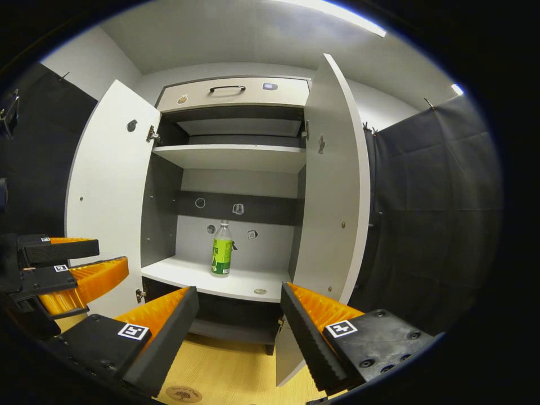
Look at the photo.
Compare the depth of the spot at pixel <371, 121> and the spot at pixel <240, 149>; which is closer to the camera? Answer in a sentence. Pretty sure it's the spot at pixel <240, 149>.
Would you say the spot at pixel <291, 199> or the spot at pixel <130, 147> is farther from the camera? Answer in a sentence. The spot at pixel <291, 199> is the farther one.
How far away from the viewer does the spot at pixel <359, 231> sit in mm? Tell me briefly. Roughly 180 mm from the viewpoint.
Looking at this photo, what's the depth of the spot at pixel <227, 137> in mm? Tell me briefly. About 751 mm.
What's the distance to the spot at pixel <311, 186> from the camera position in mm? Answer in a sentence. Its depth is about 391 mm.
